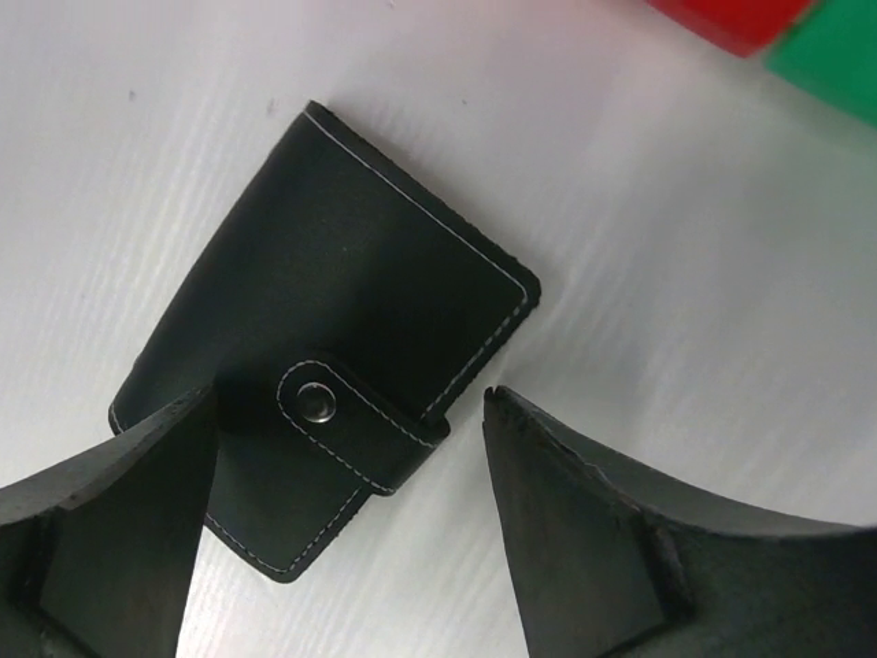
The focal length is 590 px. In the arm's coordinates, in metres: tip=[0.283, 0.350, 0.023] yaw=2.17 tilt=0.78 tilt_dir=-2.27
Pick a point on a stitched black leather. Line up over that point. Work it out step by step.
Stitched black leather: at (351, 291)
Where the gripper would land: (348, 397)
Offset right in the picture: about 0.003 m
Offset up in the picture: about 0.027 m
Picture right, in the arm's axes = (cos(yaw), sin(yaw)) = (cos(2.17), sin(2.17)) = (-0.564, 0.826)
Picture up, in the arm's axes = (-sin(yaw), cos(yaw)) = (-0.826, -0.564)
Move = offset right * picture right + offset up * picture up = 0.003 * (-0.564, 0.826) + 0.027 * (-0.826, -0.564) = (-0.024, -0.013) m
New position = tip + move = (0.283, 0.350) + (-0.024, -0.013) = (0.259, 0.337) m
Length of the move = sqrt((-0.024)^2 + (-0.013)^2) = 0.027 m
Lined up to begin with (within 0.02 m)? 0.027 >= 0.02, so no
